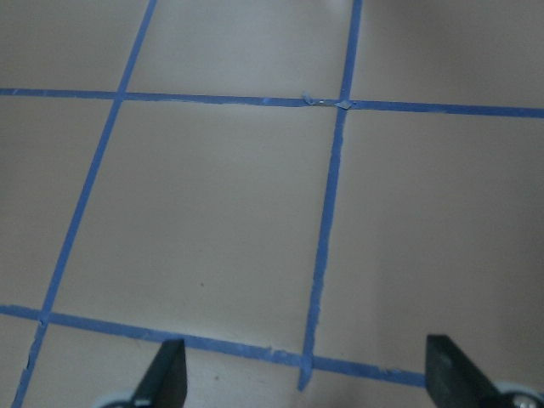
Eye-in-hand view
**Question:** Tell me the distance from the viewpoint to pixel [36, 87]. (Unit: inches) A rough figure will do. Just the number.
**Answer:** 18

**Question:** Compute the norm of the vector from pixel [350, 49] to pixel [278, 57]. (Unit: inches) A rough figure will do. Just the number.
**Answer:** 3

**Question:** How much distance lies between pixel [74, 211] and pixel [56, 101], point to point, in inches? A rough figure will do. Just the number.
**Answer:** 6

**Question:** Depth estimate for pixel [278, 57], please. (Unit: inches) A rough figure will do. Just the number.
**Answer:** 17

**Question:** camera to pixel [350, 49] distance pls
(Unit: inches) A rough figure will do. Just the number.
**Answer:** 16

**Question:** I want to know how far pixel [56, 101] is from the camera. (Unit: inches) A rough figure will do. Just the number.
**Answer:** 18

